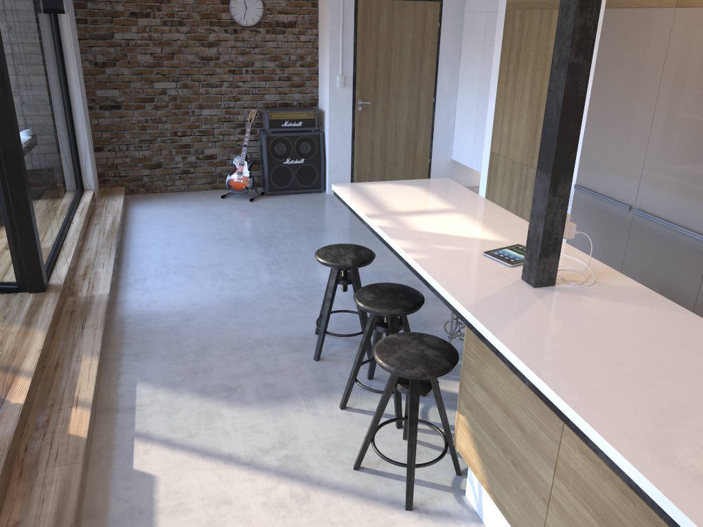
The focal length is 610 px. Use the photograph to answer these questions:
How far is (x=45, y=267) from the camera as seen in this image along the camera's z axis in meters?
4.25

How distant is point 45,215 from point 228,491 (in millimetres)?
2817

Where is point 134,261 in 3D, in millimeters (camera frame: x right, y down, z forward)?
(-1799, -98, 5056)

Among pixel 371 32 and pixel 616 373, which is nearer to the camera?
pixel 616 373

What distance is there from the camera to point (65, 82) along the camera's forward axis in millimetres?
5850

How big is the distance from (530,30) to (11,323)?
13.6ft

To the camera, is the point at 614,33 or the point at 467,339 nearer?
the point at 467,339

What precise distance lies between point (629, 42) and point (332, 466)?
10.0 ft

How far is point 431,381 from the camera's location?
2.56m

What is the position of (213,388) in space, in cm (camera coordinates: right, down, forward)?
(-76, 64, 335)

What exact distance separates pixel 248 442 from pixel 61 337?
1479mm

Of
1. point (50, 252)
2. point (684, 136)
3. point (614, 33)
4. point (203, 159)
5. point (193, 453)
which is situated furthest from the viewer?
point (203, 159)

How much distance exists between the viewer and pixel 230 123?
692 cm

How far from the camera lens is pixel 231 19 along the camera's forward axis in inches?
257

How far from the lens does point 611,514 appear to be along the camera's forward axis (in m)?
1.58

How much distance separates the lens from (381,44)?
260 inches

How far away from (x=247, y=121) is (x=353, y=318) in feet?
12.0

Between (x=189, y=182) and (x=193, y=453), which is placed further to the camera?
(x=189, y=182)

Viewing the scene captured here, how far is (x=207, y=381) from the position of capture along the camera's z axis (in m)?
3.42

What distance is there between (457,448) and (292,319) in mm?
1908

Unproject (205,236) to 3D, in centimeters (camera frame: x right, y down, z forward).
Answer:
(-136, -34, 566)

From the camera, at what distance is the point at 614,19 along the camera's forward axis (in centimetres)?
383

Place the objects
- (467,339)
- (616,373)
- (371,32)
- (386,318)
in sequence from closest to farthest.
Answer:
(616,373)
(467,339)
(386,318)
(371,32)
